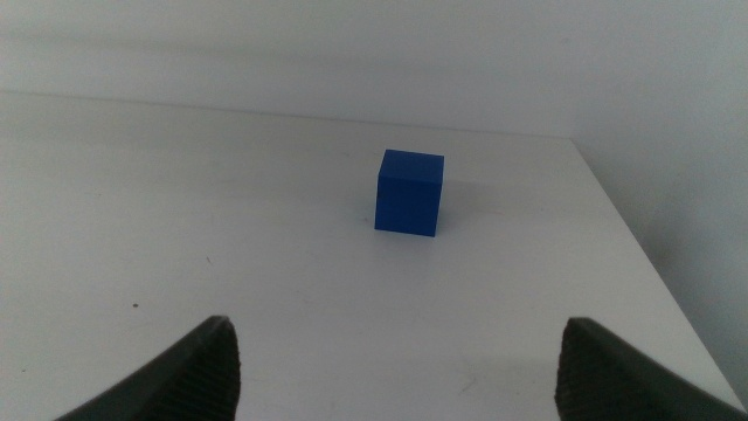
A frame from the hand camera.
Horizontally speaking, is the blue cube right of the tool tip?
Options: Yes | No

Yes

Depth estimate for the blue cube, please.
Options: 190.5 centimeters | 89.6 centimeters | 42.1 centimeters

42.1 centimeters

